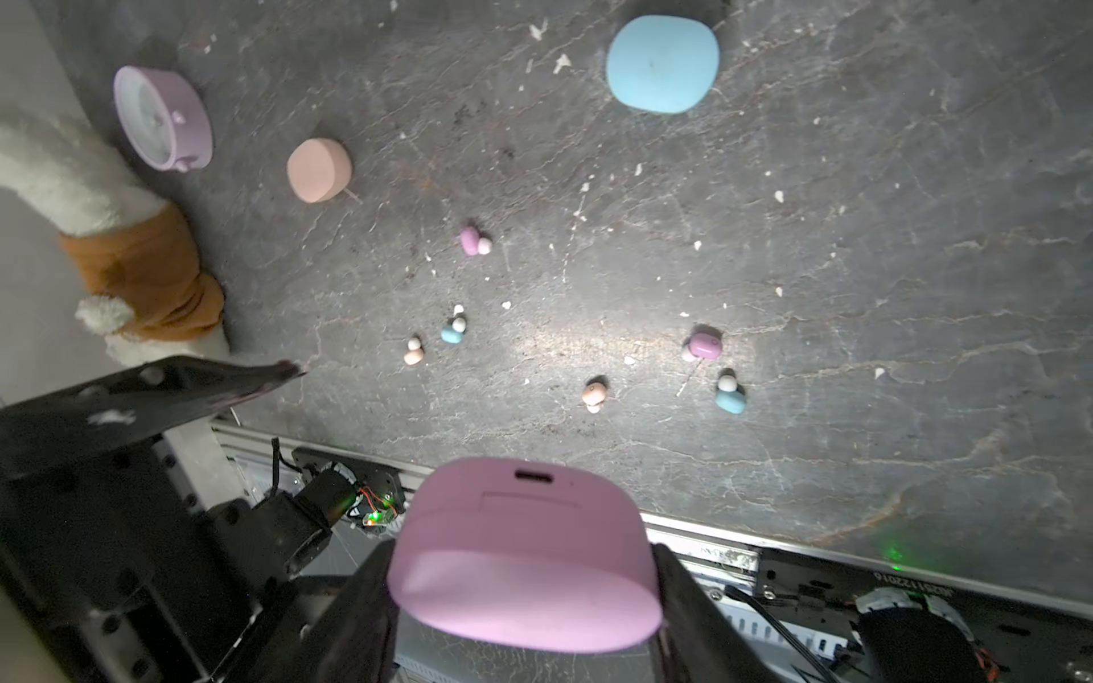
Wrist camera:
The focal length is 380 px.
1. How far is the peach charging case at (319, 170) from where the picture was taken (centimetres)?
The peach charging case at (319, 170) sits about 32.8 centimetres away.
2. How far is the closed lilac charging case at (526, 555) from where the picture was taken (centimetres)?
The closed lilac charging case at (526, 555) sits about 7.1 centimetres away.
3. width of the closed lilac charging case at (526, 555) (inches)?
Somewhere near 2.1 inches.
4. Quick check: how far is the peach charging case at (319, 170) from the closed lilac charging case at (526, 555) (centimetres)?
approx 35.7 centimetres
